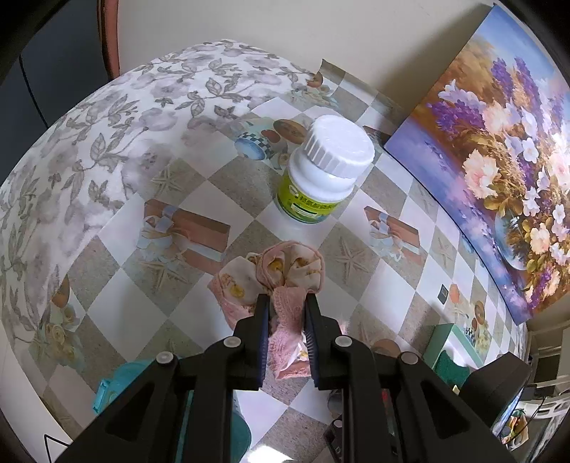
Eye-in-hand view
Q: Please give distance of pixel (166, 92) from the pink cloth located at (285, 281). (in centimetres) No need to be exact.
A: roughly 34 centimetres
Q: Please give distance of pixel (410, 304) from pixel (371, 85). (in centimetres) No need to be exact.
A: roughly 40 centimetres
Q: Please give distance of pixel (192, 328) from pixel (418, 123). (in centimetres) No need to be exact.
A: roughly 39 centimetres
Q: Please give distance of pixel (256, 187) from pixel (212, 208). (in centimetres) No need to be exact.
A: roughly 5 centimetres
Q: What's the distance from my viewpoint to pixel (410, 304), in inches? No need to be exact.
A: roughly 9 inches
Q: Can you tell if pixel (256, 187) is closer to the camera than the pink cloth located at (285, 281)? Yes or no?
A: no
